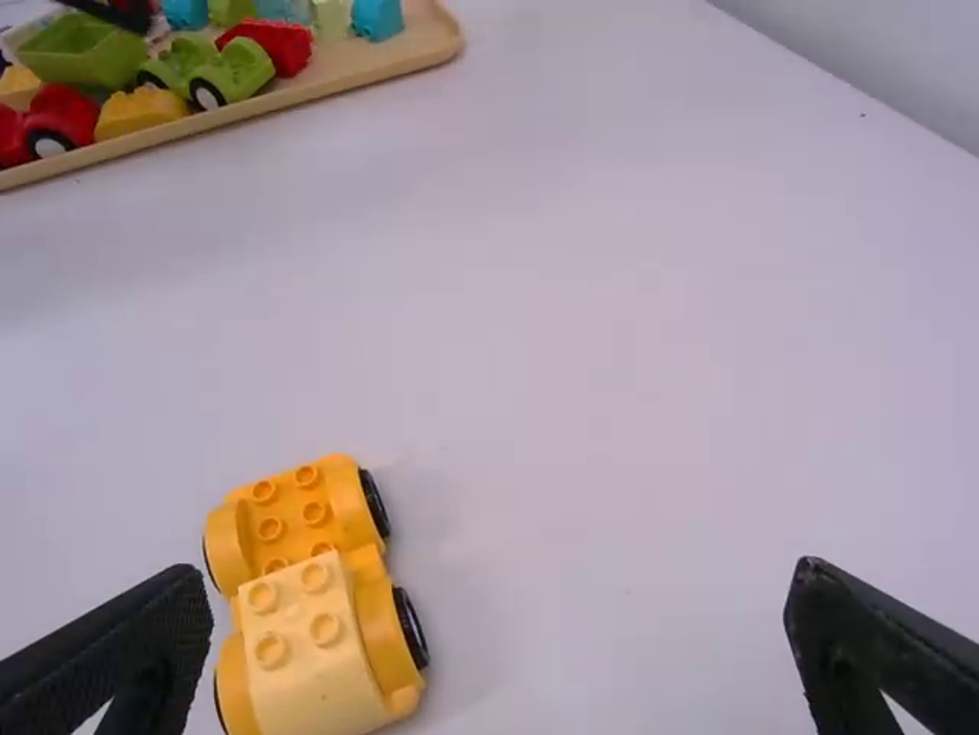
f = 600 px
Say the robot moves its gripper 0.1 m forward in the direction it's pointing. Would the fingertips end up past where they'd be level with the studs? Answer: yes
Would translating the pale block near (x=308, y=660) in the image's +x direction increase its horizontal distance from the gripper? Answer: no
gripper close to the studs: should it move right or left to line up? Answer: left
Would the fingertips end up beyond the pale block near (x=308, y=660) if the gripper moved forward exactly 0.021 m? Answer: no
